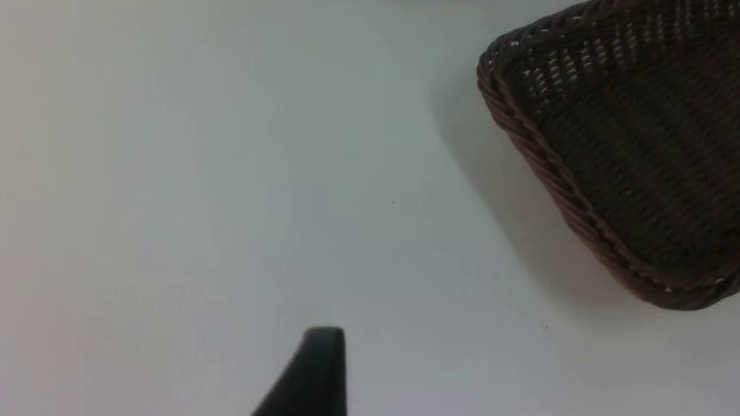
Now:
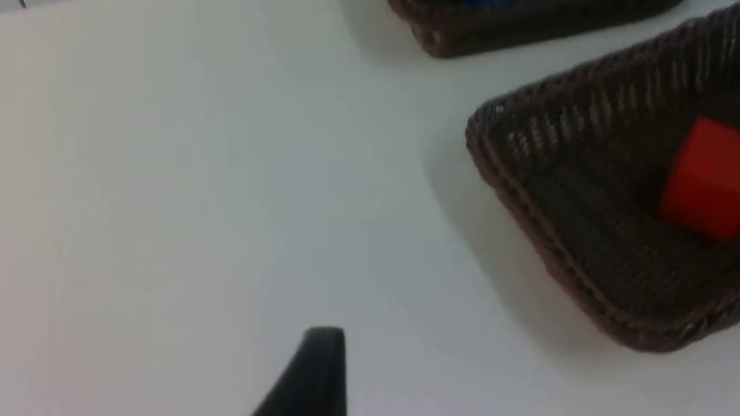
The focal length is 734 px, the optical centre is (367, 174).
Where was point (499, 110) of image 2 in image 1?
[514, 44]
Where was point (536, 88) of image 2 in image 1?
[556, 19]
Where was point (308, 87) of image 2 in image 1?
[306, 20]
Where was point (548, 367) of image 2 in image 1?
[564, 321]
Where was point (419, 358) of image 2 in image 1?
[427, 313]
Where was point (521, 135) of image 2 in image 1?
[538, 72]
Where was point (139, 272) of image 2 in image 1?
[129, 222]
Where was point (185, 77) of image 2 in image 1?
[173, 11]
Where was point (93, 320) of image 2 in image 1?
[80, 274]
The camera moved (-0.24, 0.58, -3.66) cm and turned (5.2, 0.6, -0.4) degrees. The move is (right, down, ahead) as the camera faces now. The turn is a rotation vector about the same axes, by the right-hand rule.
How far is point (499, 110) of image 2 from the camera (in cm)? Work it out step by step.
Same point in image 1: (514, 44)
Lens distortion: small
With the camera's turn undone = (514, 44) rotated by (-5.2, -0.6, 0.4) degrees = (505, 113)
Disparity in x = 505 - 499 = 6 px, too small to triangulate
Depth: about 49.8 cm
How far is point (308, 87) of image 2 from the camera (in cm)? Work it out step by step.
Same point in image 1: (306, 20)
Lens distortion: small
With the camera's turn undone = (306, 20) rotated by (-5.2, -0.6, 0.4) degrees = (300, 88)
Disparity in x = 300 - 308 = -8 px, too small to triangulate
Depth: about 59.7 cm
